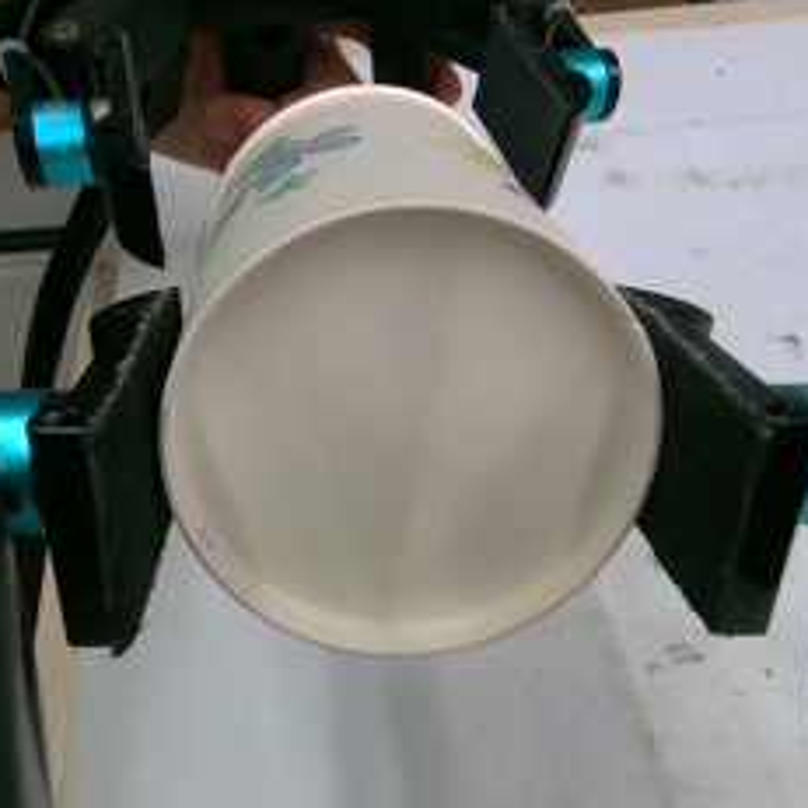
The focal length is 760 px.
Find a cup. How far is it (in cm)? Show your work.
Pixel: (410, 400)
Edges: (195, 548), (563, 236)
Apparent span = √((563 − 195)² + (548 − 236)²) = 482 px
Physical span ≈ 5.3 cm
Distance from the camera = focal length × physical span ÷ apparent span = 760 × 5.3 ÷ 482 = 8.4 cm
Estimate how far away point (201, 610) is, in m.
0.218
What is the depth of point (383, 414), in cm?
8.3
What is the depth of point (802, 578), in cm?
21.5
